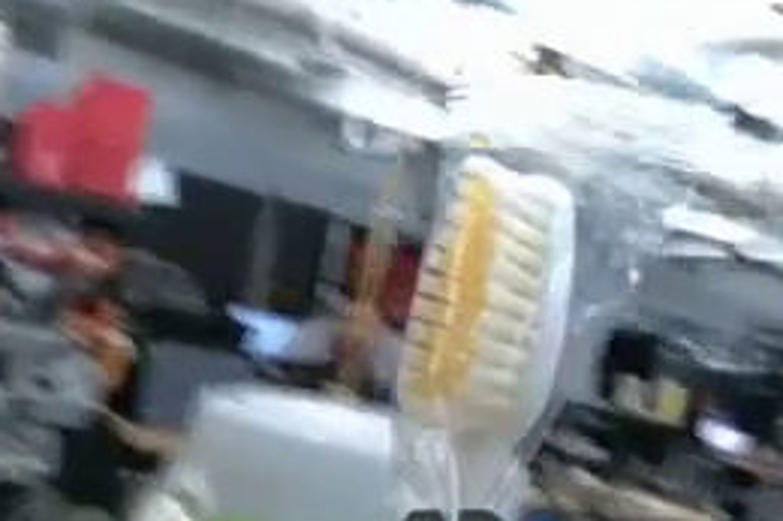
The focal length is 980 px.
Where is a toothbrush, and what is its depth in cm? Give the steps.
Position in the image: (486, 332)
Endpoints: (411, 317), (560, 356)
Apparent size = √((560 − 411)² + (356 − 317)²) = 154 px
Physical size ≈ 1.8 cm
Distance from the camera = focal length × physical size ÷ apparent size = 980 × 1.8 ÷ 154 = 11.5 cm
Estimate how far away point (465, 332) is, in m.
0.11
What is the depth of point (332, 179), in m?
4.68
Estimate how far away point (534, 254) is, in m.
0.12
